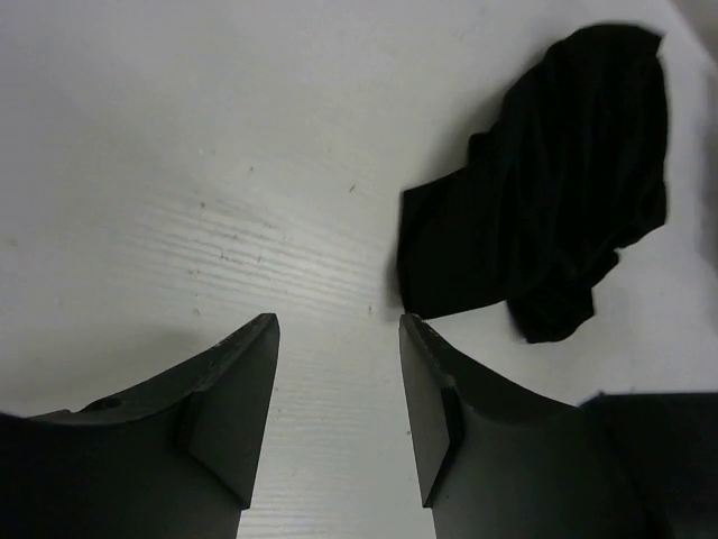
<question>I need to know if the point at (90, 323) is closer than 70 millimetres to the camera. Yes or no?</question>
<answer>No</answer>
<question>Camera-to-point at (47, 250) range (millimetres)? A rough figure will do. Just the number.</question>
<answer>156</answer>
<question>Which is farther from the spot the photo was taken from, the point at (440, 509) or the point at (482, 202)?</question>
<answer>point at (482, 202)</answer>
<question>Depth reading at the point at (218, 120) (millimetres)? A rough figure will do. Just the number.</question>
<answer>192</answer>
<question>What is the distance between the camera and the point at (267, 151) (millimetres)? A rough figure will do. Just the number.</question>
<answer>205</answer>
